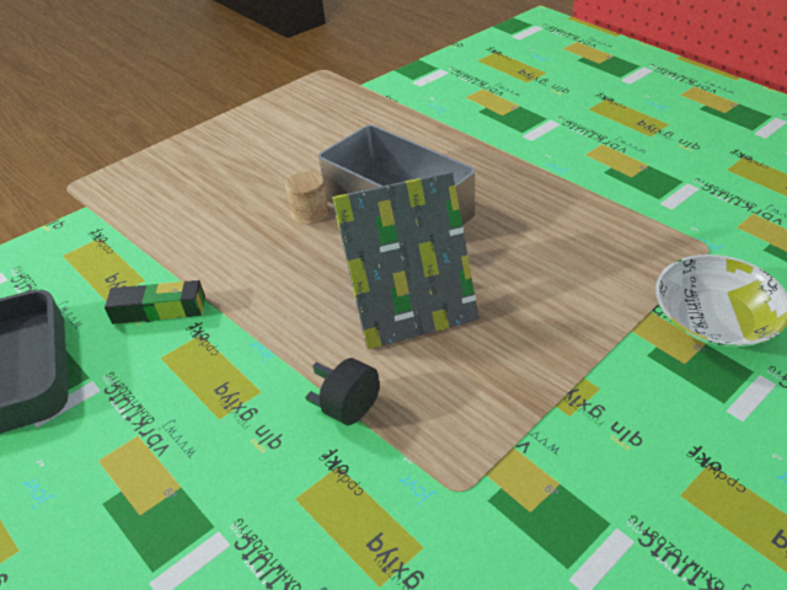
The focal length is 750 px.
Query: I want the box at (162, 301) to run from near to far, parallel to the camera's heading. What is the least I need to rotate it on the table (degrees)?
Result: 89 degrees.
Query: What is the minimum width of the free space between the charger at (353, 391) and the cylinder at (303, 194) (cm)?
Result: 18 cm.
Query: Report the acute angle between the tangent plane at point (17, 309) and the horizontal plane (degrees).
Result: 90 degrees.
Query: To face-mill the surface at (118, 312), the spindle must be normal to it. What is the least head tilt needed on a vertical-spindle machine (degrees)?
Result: 89 degrees.
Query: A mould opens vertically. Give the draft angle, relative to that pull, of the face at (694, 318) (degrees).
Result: 90 degrees.
